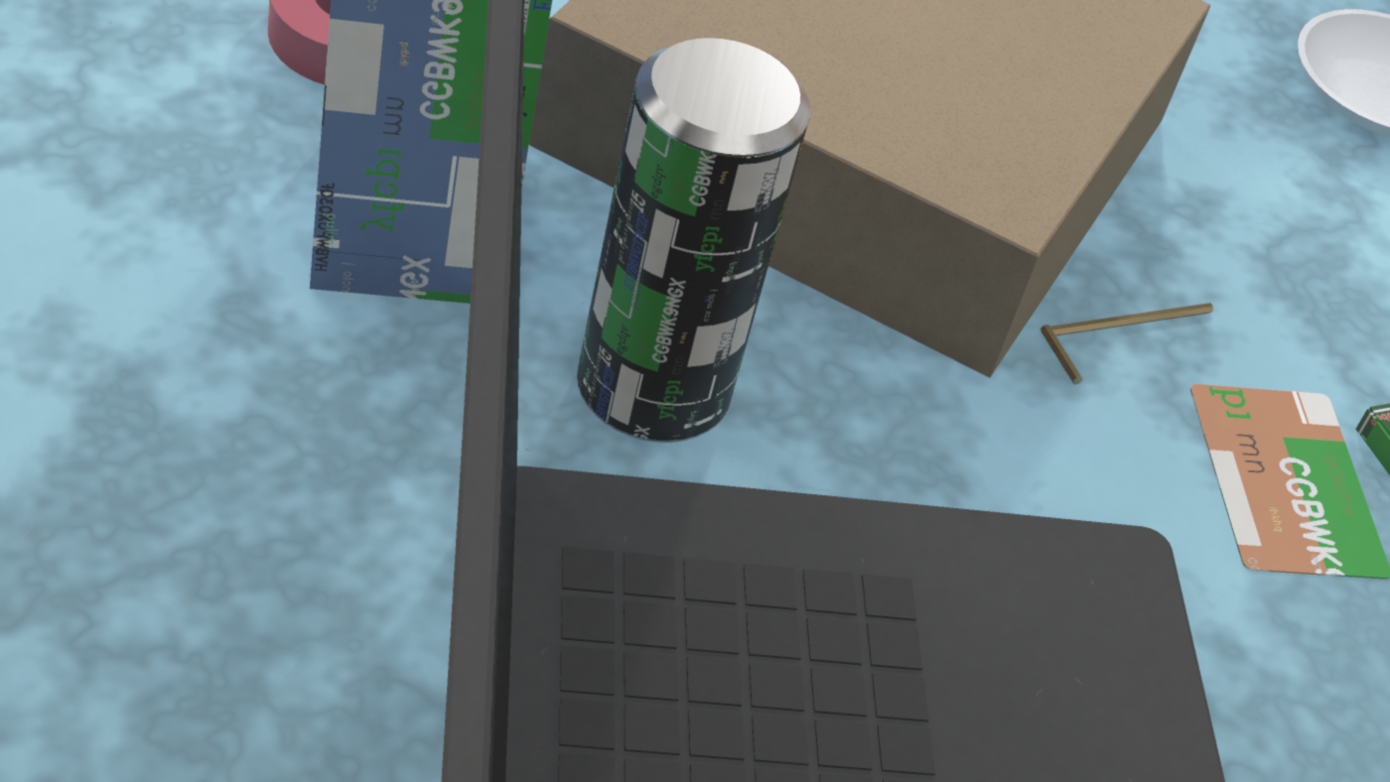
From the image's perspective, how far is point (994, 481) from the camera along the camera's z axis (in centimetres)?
75.2

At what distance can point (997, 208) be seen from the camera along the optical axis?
75.6 centimetres

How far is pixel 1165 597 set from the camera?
71.3 cm

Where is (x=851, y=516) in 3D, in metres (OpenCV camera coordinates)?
(0.050, 0.041, 0.713)

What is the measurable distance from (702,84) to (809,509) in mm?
145

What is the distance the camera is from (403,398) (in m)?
0.730

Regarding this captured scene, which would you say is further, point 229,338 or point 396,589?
point 229,338

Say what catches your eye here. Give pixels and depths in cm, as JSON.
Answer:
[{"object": "box", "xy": [909, 137], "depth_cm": 77.4}, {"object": "can", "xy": [689, 236], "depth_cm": 66.5}]

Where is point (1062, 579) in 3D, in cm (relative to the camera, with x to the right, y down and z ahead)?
(11.8, 6.0, 71.1)

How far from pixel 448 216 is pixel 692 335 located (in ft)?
0.324

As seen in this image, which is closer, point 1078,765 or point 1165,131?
point 1078,765

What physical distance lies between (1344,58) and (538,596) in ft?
1.594

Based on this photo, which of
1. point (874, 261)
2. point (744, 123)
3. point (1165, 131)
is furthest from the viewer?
point (1165, 131)

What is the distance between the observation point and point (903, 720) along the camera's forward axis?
660 mm

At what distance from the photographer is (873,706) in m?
0.662

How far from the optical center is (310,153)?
2.638 feet

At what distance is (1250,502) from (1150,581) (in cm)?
7.0

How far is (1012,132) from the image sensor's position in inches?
30.98
